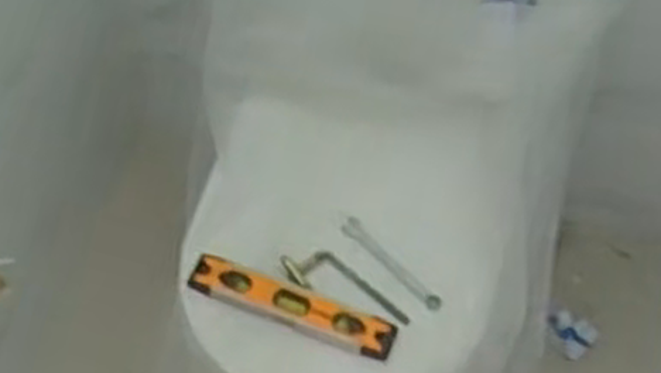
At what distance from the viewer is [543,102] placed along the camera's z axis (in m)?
1.204

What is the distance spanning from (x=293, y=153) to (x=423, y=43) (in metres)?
0.188

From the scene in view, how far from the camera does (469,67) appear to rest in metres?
1.217

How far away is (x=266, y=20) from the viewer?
123.1cm

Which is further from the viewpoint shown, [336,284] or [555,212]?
[555,212]

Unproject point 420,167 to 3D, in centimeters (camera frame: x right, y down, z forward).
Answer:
(9.8, -2.1, 122.3)

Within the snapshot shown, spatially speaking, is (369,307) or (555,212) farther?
(555,212)

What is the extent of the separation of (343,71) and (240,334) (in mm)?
316

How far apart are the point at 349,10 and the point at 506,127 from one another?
216 millimetres

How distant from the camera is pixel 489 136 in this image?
120.9cm

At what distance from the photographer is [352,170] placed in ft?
4.041

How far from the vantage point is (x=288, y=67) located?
4.055 ft

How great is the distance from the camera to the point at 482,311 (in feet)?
3.800

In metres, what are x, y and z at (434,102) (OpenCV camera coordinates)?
(0.114, -0.093, 1.225)

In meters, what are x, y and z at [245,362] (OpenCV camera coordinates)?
(-0.085, 0.176, 1.117)

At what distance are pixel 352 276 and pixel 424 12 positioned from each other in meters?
0.300

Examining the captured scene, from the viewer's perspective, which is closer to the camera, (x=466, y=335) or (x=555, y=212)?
(x=466, y=335)

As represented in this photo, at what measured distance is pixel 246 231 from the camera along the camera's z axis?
1.196 meters

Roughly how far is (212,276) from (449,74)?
34.0 cm

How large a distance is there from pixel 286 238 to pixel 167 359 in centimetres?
46.2

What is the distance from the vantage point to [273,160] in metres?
1.234
